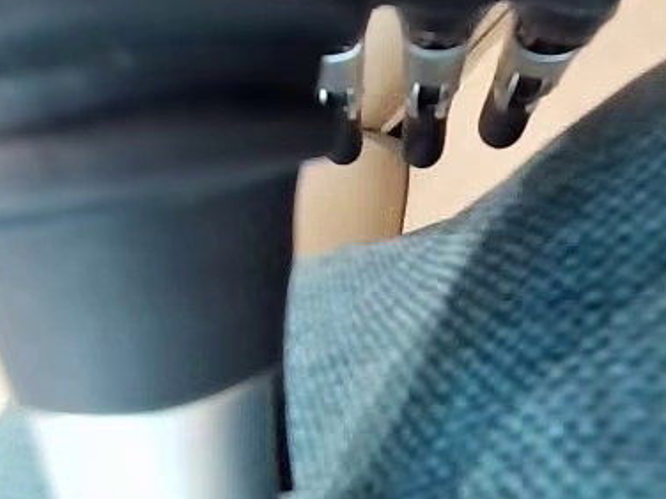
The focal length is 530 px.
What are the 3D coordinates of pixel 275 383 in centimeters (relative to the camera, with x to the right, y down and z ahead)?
(-0.7, 1.6, 6.4)

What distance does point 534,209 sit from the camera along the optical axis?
0.310 ft

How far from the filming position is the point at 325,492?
0.285 feet

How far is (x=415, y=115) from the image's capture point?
160 millimetres

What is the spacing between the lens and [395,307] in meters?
0.106

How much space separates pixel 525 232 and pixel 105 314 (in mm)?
69

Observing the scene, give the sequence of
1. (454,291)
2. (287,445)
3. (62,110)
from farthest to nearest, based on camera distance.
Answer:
(454,291) > (287,445) > (62,110)

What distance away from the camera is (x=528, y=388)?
74 millimetres

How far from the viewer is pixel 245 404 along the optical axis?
6.0cm

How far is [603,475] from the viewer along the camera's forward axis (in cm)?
6.2

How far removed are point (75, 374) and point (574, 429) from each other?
0.198 ft

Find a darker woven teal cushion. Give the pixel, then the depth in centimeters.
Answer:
(636, 372), 6.6 centimeters

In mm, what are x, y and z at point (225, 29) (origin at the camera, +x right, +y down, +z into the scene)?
(-10, -20, 51)

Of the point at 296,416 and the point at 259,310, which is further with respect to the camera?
the point at 296,416

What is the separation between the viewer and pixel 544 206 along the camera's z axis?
0.307 ft

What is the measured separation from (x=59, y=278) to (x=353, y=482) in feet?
0.187

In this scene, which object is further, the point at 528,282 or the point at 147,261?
the point at 528,282
